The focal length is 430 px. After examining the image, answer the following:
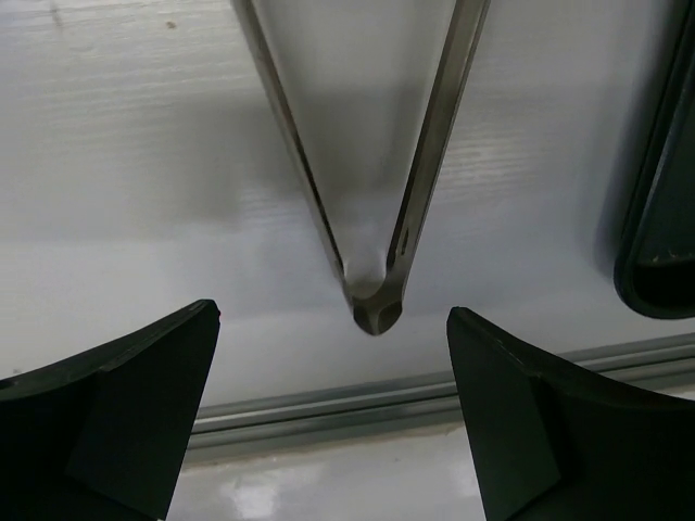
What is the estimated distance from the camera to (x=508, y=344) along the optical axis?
10.4cm

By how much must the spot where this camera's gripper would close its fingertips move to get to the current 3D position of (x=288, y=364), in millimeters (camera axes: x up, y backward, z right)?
(-34, -68, -24)

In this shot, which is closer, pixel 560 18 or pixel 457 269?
pixel 560 18

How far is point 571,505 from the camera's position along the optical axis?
7.2cm

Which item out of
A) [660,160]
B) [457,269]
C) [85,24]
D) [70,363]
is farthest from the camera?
[457,269]

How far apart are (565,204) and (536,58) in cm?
6.4

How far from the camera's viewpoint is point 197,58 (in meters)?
0.135

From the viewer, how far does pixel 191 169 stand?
156 mm

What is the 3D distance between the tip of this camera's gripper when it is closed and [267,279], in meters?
0.048

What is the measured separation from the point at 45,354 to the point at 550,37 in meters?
0.248

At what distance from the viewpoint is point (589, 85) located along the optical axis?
0.153 metres

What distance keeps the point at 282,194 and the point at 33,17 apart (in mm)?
91

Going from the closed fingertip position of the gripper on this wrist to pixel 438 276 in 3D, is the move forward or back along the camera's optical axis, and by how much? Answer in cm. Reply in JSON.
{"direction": "forward", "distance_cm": 4.6}

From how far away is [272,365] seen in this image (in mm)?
217

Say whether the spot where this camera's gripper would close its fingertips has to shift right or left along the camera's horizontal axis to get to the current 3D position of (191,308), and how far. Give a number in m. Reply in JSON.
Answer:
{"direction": "left", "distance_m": 0.044}

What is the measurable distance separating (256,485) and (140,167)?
0.208 meters

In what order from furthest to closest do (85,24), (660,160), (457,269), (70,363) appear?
(457,269) → (660,160) → (85,24) → (70,363)

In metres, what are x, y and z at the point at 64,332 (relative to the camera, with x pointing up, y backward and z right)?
(-0.031, -0.191, -0.128)

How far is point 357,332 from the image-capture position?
21.0 cm

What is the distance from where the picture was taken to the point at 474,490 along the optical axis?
298mm

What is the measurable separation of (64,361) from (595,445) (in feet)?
0.336

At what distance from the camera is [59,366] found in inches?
3.48

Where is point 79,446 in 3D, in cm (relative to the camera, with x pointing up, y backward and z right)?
(-3.3, -7.5, -4.8)

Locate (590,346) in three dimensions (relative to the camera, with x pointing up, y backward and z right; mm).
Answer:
(-46, -235, 135)

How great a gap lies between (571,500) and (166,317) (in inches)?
4.33

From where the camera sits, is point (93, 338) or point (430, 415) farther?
point (430, 415)

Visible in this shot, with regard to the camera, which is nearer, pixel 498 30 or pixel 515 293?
pixel 498 30
